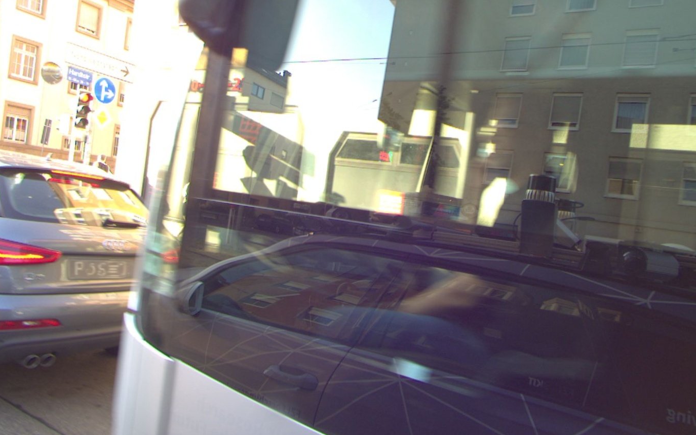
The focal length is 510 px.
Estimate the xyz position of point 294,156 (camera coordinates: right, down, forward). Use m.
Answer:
(-0.14, -0.15, 1.28)

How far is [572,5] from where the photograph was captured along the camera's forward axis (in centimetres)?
106

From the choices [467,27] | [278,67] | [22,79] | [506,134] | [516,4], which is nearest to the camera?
[467,27]

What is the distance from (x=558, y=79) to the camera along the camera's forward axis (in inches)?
40.7

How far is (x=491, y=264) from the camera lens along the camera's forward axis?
131 inches

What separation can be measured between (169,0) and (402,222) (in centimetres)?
137

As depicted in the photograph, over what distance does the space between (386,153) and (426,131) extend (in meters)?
0.12

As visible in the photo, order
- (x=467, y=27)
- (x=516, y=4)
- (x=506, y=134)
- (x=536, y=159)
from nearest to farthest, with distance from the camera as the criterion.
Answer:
(x=467, y=27) → (x=516, y=4) → (x=536, y=159) → (x=506, y=134)

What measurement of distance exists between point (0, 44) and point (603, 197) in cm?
3144

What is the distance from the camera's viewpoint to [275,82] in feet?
4.58

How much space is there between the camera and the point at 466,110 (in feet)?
3.59

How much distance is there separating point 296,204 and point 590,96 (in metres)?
0.71

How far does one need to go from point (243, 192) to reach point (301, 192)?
194 millimetres

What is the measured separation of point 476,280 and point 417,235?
56.2 inches

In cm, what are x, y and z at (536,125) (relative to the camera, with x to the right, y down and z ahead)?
(45, -21, 124)

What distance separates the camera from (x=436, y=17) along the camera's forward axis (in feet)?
4.00

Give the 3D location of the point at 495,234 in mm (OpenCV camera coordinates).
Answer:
(372, 40, 1310)

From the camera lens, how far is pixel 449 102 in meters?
1.08

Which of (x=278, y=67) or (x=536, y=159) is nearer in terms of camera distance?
(x=536, y=159)

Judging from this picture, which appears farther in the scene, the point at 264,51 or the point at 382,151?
the point at 264,51

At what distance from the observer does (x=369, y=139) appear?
119 centimetres

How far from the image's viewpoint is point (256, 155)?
127 centimetres

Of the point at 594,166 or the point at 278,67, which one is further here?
the point at 278,67
